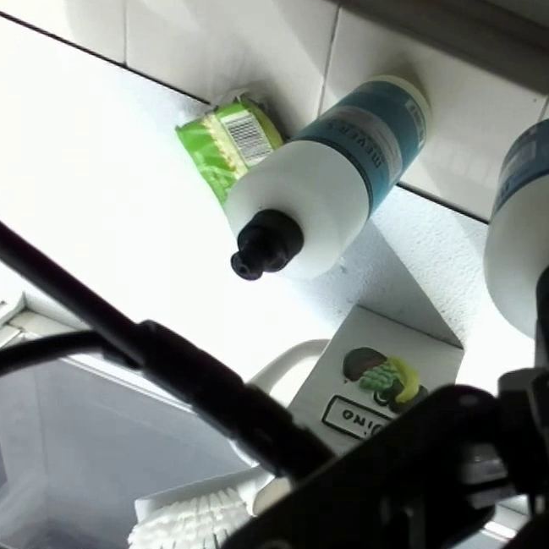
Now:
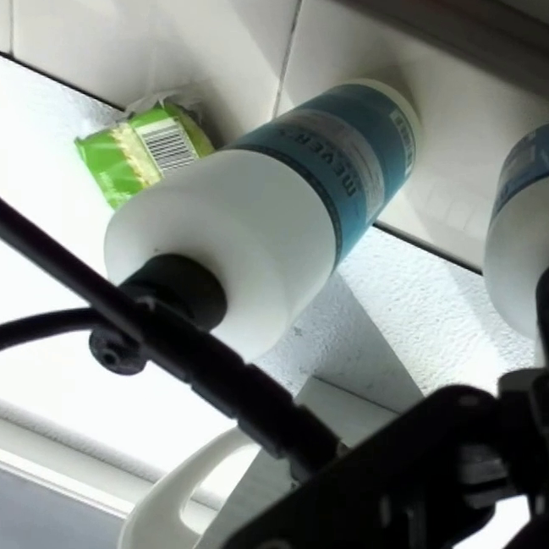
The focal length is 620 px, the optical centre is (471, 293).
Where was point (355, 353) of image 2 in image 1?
[388, 285]
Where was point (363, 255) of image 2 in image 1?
[391, 208]
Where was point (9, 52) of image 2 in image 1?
[123, 63]
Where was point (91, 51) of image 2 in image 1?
[184, 59]
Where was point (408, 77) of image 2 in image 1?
[418, 72]
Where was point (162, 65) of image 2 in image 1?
[236, 68]
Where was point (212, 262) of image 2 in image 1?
[294, 215]
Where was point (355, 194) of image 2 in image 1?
[381, 165]
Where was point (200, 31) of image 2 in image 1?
[263, 43]
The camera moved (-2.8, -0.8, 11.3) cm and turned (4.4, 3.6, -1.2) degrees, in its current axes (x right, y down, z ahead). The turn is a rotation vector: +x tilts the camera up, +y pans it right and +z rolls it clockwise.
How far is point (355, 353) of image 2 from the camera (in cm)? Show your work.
In image 1: (388, 285)
Lens distortion: small
With the camera's turn undone = (388, 285) rotated by (-4.4, -3.6, 1.2) degrees = (347, 331)
Disparity in y = 331 - 353 = -22 px
Pixels from centre = 331 - 293 = 38 px
Depth = (focal length * move down - pixels from centre * move ahead) / disparity = (620 * (-0.8) - 38 * 11.3) / (-22) = (-496 - 429.4) / (-22) = -925.4 / (-22) = 42.1 cm
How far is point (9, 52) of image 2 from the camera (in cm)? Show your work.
In image 1: (123, 63)
Lens distortion: small
With the camera's turn undone = (123, 63) rotated by (-4.4, -3.6, 1.2) degrees = (84, 101)
Disparity in x = 84 - 9 = 75 px
Pixels from centre = 84 - 471 = -387 px
Depth = (focal length * move right - pixels from centre * move ahead) / disparity = (620 * (-2.8) - (-387) * 11.3) / 75 = (-1736 - (-4373.1)) / 75 = 2637.1 / 75 = 35.2 cm
